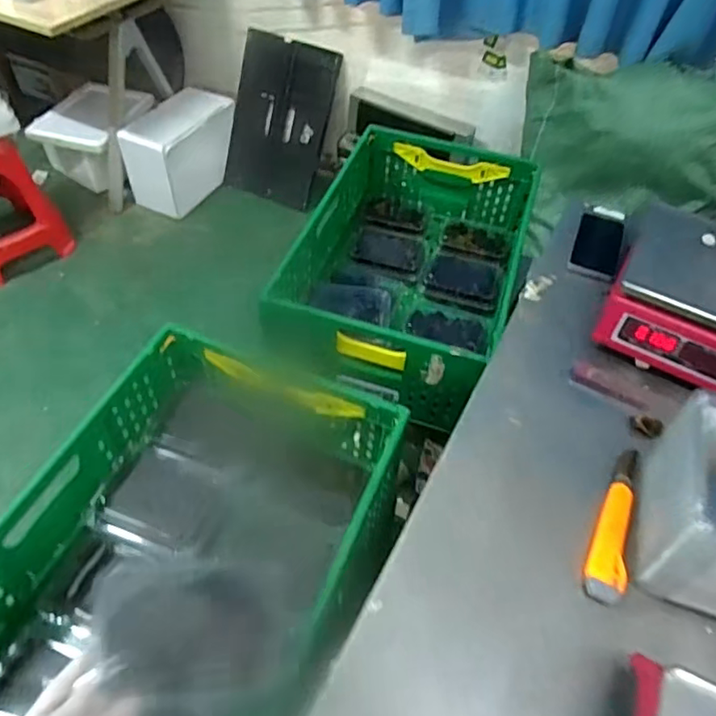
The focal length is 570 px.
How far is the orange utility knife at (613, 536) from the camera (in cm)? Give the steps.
Edges: (626, 450), (613, 604)
Real size across the line of sight ≈ 17.9 cm
Size in pixels = sqrt((626 - 613)^2 + (604 - 450)^2) = 155 px
Depth = focal length * real size / size in pixels = 570 * 17.9 / 155 = 65.8 cm
